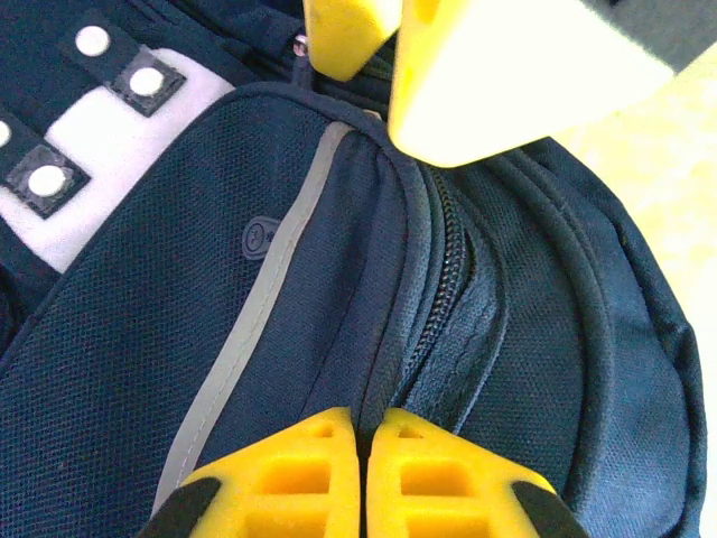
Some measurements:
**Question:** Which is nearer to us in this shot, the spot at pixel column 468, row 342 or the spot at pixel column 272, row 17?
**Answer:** the spot at pixel column 468, row 342

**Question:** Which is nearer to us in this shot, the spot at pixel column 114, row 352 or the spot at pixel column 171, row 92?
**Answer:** the spot at pixel column 114, row 352

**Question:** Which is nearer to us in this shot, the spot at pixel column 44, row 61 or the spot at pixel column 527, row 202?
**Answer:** the spot at pixel column 527, row 202

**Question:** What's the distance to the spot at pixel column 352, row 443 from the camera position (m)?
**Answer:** Approximately 0.075 metres.

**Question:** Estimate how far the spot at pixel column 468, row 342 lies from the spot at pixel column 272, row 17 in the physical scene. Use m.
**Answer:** Around 0.166 metres, point to point.

